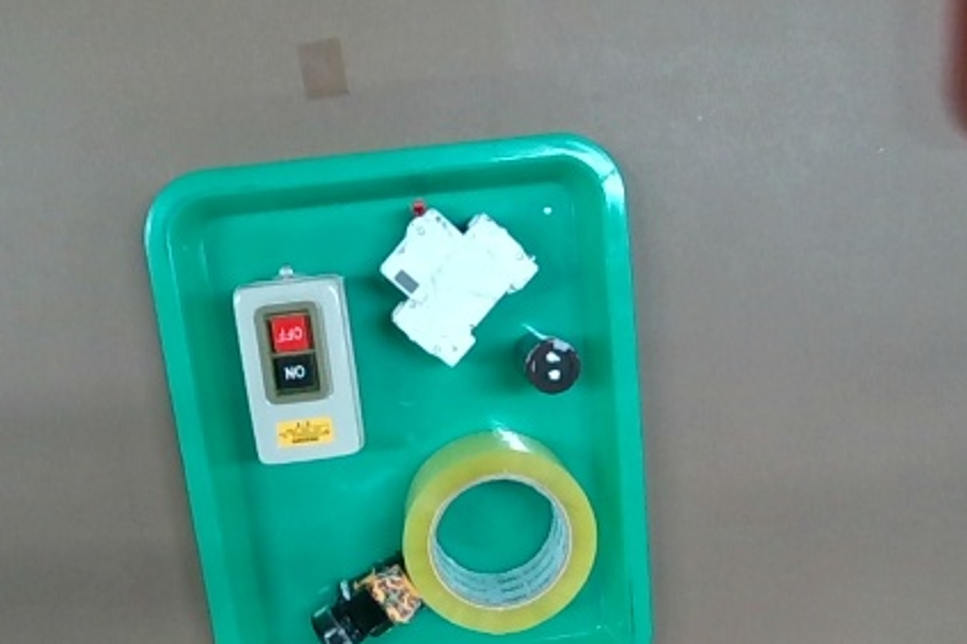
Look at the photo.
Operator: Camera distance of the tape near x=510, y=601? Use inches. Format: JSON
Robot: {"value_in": 20.5}
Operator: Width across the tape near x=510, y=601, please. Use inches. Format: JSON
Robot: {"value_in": 4.3}
